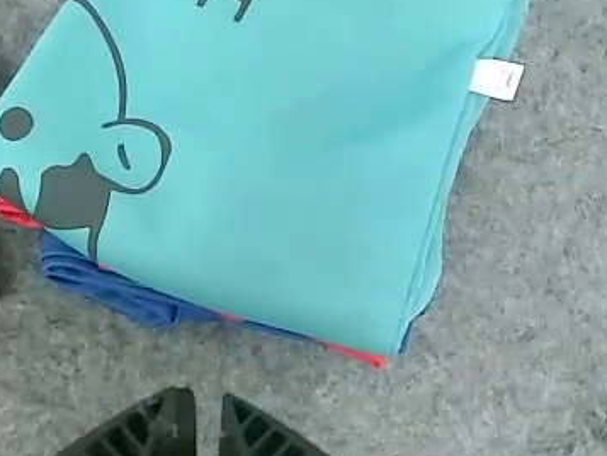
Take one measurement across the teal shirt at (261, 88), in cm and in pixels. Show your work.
Physical size ~ 13.4 cm
Edges: (61, 8), (458, 167)
Size in pixels = sqrt((458 - 61)**2 + (167 - 8)**2) = 428 px
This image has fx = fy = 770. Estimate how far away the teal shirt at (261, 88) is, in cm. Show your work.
Depth = focal length * physical size / size in pixels = 770 * 13.4 / 428 = 24.1 cm
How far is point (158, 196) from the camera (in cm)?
22.9
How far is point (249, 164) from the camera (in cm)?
23.3
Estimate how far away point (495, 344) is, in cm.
32.1
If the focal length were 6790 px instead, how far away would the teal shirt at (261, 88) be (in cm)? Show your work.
Depth = focal length * physical size / size in pixels = 6790 * 13.4 / 428 = 212.6 cm
